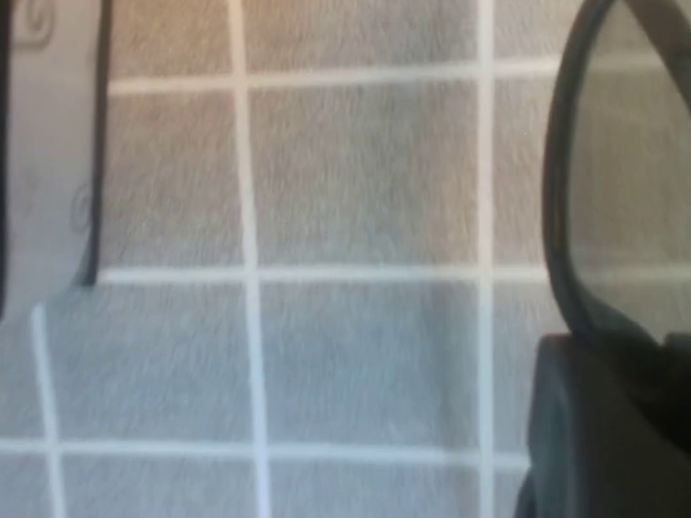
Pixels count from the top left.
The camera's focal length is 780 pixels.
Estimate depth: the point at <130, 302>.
17.1 cm from the camera.
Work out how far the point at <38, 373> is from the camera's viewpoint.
The depth is 17.7 cm.
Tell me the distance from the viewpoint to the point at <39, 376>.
17.7 cm.
